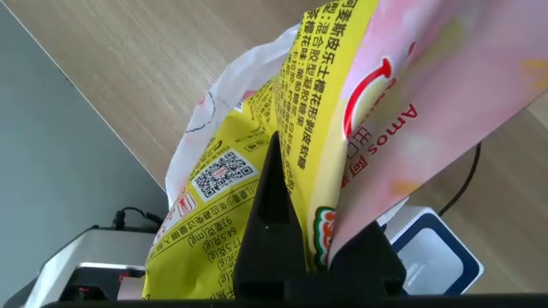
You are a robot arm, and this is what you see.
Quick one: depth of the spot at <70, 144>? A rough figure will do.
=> 37 inches
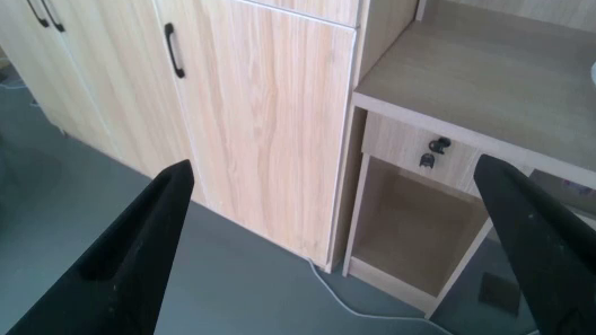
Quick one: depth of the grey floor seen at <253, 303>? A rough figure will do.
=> 41 inches
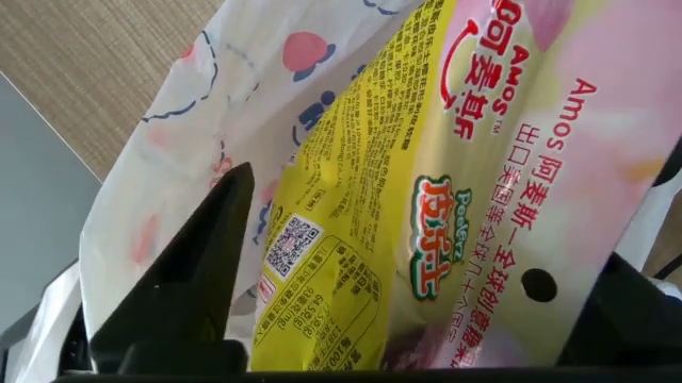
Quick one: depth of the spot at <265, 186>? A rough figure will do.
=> 8 inches
